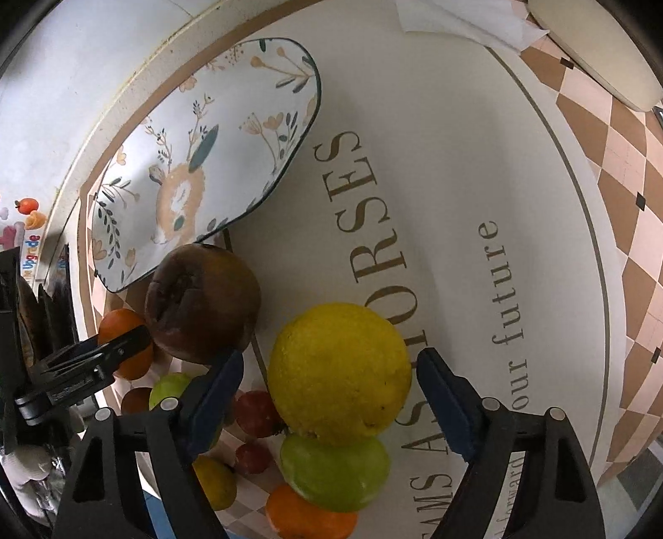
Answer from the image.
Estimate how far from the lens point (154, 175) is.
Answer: about 18.6 cm
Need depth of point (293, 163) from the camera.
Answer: about 15.1 cm
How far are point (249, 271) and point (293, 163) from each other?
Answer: about 7.2 cm
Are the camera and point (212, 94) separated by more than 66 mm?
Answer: yes
